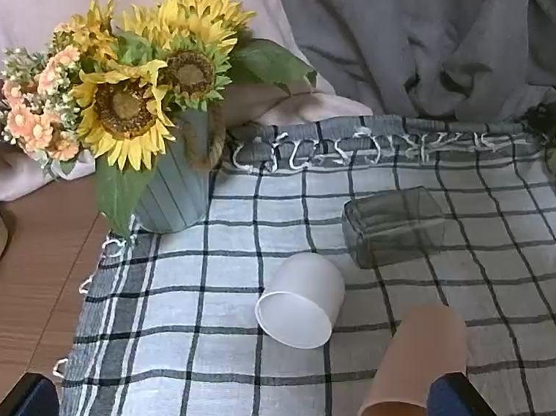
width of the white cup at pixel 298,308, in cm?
6.5 centimeters, roughly.

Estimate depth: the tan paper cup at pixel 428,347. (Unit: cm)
Roughly 30.6 centimeters.

